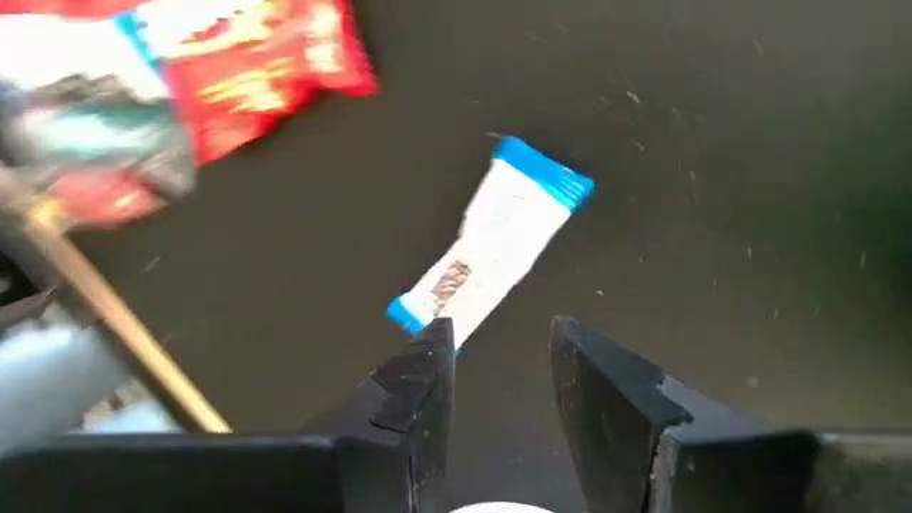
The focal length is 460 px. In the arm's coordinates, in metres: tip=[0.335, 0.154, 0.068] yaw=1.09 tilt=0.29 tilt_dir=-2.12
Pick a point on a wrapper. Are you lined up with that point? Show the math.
Wrapper: pixel (533, 191)
Where the gripper would land: (547, 247)
Offset right in the image ≈ -0.006 m
Offset up in the image ≈ 0.022 m
Image right, in the arm's axes = (cos(yaw), sin(yaw)) = (cos(1.09), sin(1.09)) = (0.462, 0.887)
Image up, in the arm's axes = (-sin(yaw), cos(yaw)) = (-0.887, 0.462)
Move = offset right · image right + offset up · image up = -0.006 · (0.462, 0.887) + 0.022 · (-0.887, 0.462) = (-0.022, 0.005) m
Goal = tip + move = (0.335, 0.154) + (-0.022, 0.005) = (0.313, 0.159) m
Distance to move = √((-0.022)² + 0.005²) = 0.023 m
Lined up (within 0.02 m)? 0.023 ≥ 0.02, so no
